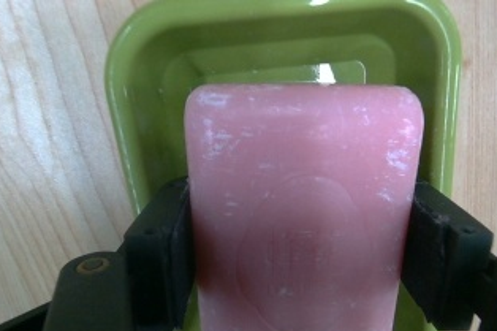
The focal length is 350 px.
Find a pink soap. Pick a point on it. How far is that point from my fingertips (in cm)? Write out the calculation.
Where the fingertips would meet: at (300, 209), depth ~ 11.2 cm
Pink soap: at (303, 149), depth ~ 7.2 cm
Ahead = object depth - fingertip depth = 7.2 - 11.2 = -4.0 cm
Right of the fingertips ~ -0.3 cm
Down from the fingertips ~ -1.5 cm
Distance = sqrt(ahead**2 + right**2 + down**2) = sqrt((-4.0)**2 + (-0.3)**2 + (-1.5)**2) = 4.3 cm
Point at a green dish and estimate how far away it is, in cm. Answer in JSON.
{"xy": [190, 43], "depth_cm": 9.5}
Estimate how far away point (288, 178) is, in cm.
7.4
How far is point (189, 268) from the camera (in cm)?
8.0
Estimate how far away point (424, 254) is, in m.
0.078
